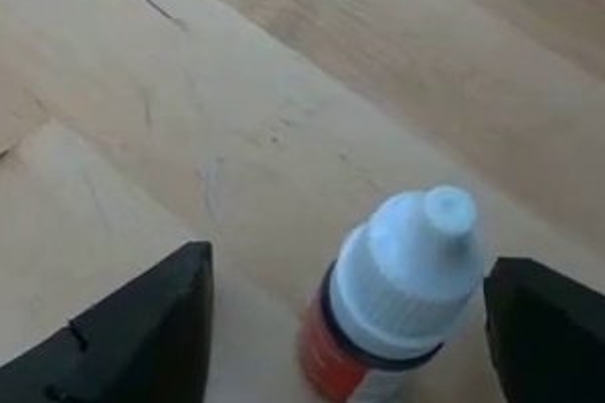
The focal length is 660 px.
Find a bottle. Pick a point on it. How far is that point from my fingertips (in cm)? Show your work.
Where the fingertips would meet: pixel (355, 277), depth ≈ 11.0 cm
Bottle: pixel (403, 276), depth ≈ 6.5 cm
Forward = object depth − fingertip depth = 6.5 − 11.0 = -4.5 cm
Right of the fingertips ≈ 0.1 cm
Down from the fingertips ≈ -0.8 cm
Total distance = √(forward² + right² + down²) = √((-4.5)² + 0.1² + (-0.8)²) = 4.6 cm
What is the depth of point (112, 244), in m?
0.09
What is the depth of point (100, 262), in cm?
9.0
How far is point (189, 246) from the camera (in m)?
0.10
